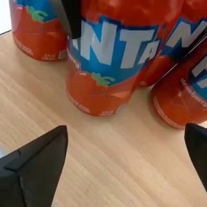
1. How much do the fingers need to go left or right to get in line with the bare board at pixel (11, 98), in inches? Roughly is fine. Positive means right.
-4
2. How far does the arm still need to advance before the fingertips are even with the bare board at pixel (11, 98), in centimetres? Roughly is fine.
6
